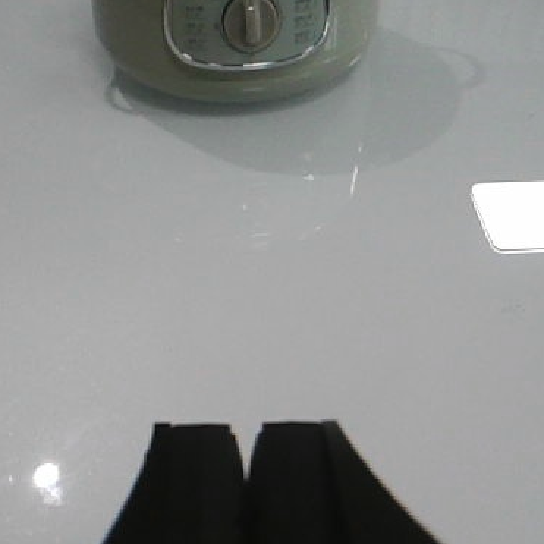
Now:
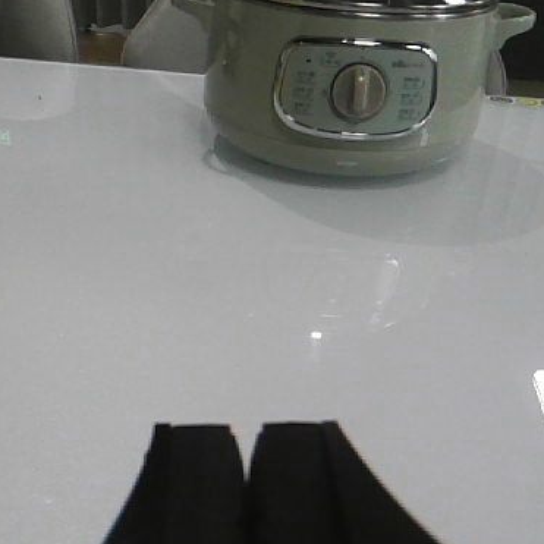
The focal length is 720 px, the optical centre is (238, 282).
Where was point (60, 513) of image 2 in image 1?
[28, 535]
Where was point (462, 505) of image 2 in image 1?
[379, 460]
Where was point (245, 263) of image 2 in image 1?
[164, 224]
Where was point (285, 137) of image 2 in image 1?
[185, 74]
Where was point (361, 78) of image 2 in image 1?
[251, 8]
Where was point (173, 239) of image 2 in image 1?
[89, 207]
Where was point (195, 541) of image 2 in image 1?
on the gripper
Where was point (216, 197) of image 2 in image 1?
[125, 145]
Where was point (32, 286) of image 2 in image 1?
out of view
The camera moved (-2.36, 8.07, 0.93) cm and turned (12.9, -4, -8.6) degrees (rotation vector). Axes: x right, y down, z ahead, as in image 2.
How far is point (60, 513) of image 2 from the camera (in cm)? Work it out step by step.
In image 1: (28, 535)
Lens distortion: small
Without the rotation = (28, 535) rotated by (-12.9, 4, 8.6) degrees = (11, 692)
Parallax in y = 692 − 513 = 179 px
Pixels from centre = 692 − 282 = 410 px
Depth = (focal length × move down − pixels from centre × move ahead) ÷ parallax = (720 × 8.07 − 410 × 0.93) ÷ 179 = (5810.4 − 381.3) ÷ 179 = 5429.1 ÷ 179 = 30.3 cm
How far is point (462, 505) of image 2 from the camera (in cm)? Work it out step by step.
In image 1: (379, 460)
Lens distortion: small
Without the rotation = (379, 460) rotated by (-12.9, 4, 8.6) degrees = (403, 676)
Parallax in y = 676 − 505 = 171 px
Pixels from centre = 676 − 282 = 394 px
Depth = (focal length × move down − pixels from centre × move ahead) ÷ parallax = (720 × 8.07 − 394 × 0.93) ÷ 171 = (5810.4 − 366.42) ÷ 171 = 5443.98 ÷ 171 = 31.8 cm
